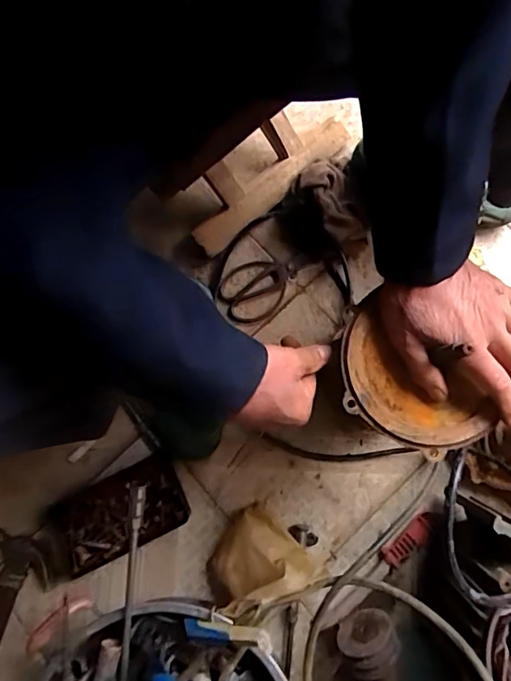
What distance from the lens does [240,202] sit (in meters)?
0.739

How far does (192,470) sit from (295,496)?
157mm

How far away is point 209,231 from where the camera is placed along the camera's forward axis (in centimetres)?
74.0

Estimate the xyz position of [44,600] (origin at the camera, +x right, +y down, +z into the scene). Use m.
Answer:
(-0.299, 0.367, 0.745)

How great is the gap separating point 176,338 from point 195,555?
0.512m

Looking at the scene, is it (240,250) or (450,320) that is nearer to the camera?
(450,320)

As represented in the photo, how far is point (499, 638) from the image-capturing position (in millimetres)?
507

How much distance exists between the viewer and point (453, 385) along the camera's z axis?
428 mm

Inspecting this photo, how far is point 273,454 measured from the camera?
0.745 metres

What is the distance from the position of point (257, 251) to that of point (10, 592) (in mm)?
612

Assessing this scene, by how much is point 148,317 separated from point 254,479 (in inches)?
18.83

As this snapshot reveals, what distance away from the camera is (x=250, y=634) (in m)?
0.538

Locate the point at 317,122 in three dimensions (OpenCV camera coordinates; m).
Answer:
(0.106, -0.375, 0.800)

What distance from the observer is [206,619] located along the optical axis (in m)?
0.579

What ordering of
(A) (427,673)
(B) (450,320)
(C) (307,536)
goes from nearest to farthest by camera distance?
(B) (450,320) → (A) (427,673) → (C) (307,536)

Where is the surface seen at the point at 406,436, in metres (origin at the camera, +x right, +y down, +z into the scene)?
(0.130, 0.082, 0.420)

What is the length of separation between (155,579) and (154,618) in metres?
0.099

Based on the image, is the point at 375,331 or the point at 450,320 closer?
the point at 450,320

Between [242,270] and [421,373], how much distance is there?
0.416 meters

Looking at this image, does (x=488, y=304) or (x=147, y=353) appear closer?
(x=147, y=353)

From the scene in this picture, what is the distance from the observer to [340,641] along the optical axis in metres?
0.608

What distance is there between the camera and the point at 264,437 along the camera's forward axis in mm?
722

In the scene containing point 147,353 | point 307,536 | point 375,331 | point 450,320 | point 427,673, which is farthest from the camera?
point 307,536
